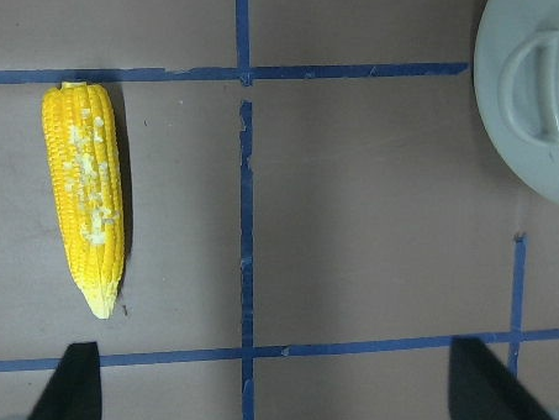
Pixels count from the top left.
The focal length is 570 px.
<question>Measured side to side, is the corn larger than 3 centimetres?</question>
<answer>Yes.</answer>
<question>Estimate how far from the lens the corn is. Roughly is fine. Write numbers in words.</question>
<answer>Forty centimetres.</answer>
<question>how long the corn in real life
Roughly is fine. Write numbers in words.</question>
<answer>Eighteen centimetres.</answer>
